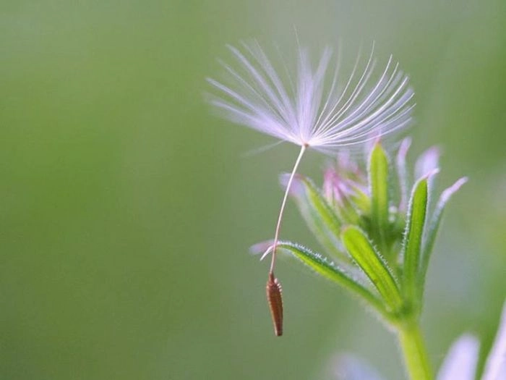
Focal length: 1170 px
How far does the brown seed pod seen at (275, 303) sit from the hairy green leaf seen at (414, 236)? Reply in plain English.
Straight line: 9 millimeters.
How wide is the dandelion seed, for grasping purposes? Reply in plain English.
Around 13 millimeters across.
How far is it from the dandelion seed seen at (314, 104) over to the curved stem seen at (283, 207)? Reply in plain English.
~11 millimeters
Tell me the distance between the camera and the brown seed pod. Reply in plain English.
Roughly 66 millimeters.
